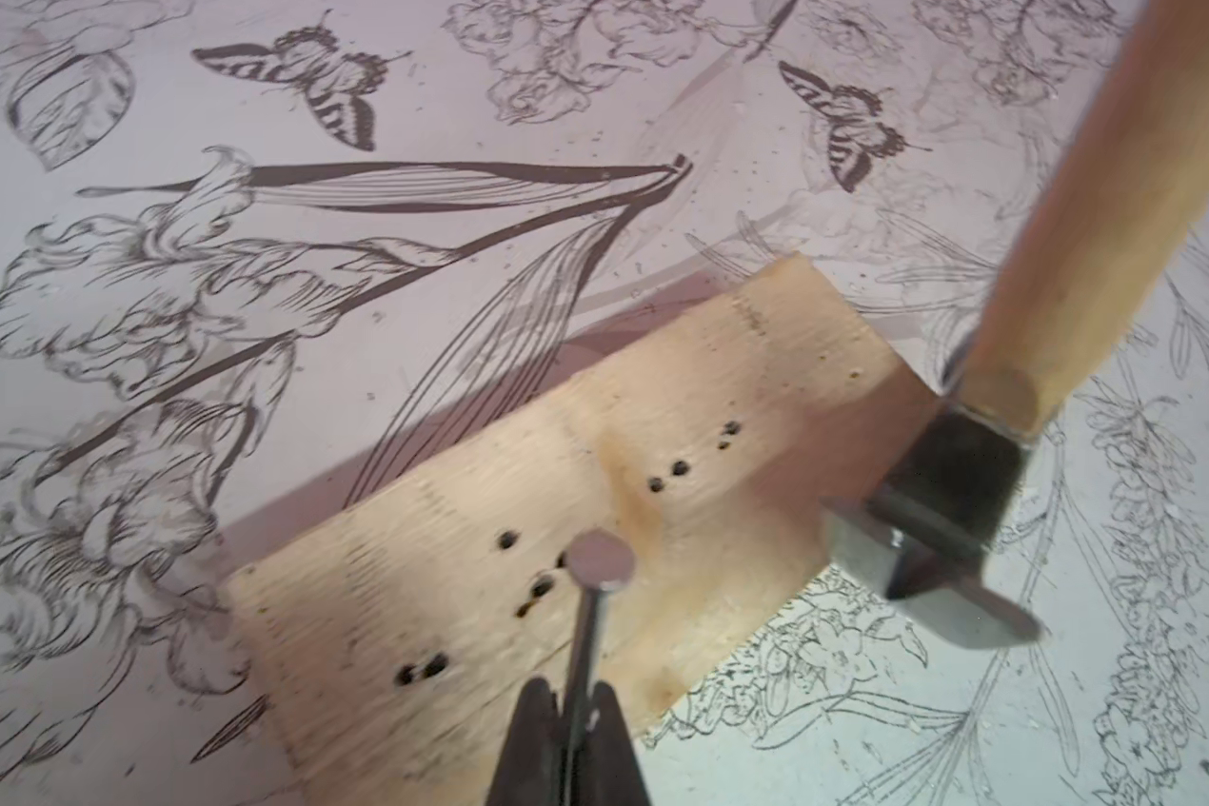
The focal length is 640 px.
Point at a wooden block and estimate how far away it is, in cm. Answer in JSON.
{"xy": [401, 586], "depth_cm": 15.3}
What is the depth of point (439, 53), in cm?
31.5
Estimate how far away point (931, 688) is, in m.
0.20
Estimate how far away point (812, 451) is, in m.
0.19
